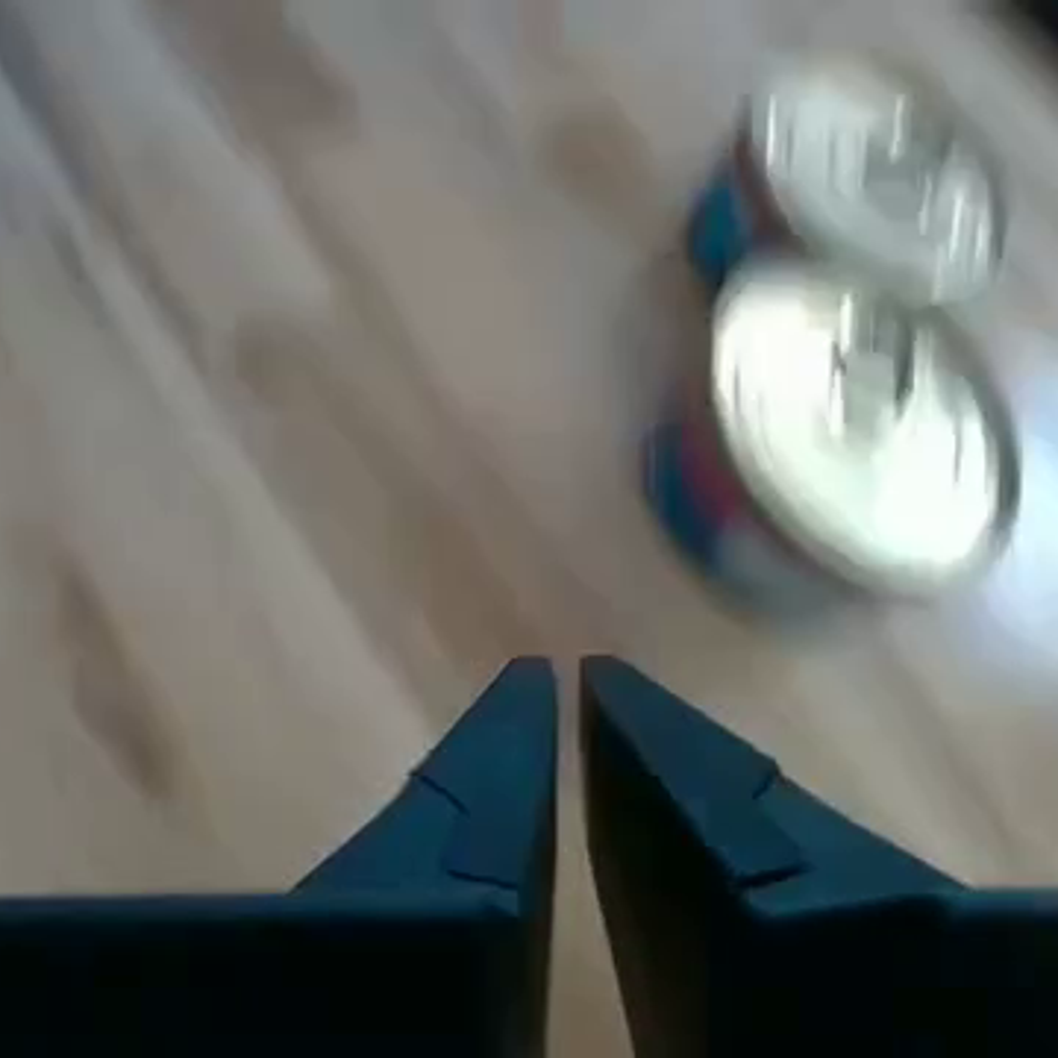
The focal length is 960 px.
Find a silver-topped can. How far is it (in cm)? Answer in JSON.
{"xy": [853, 180], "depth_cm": 26.9}
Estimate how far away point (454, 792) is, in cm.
7.2
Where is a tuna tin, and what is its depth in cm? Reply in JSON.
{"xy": [833, 451], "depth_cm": 22.2}
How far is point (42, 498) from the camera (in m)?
0.205
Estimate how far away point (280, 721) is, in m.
0.201
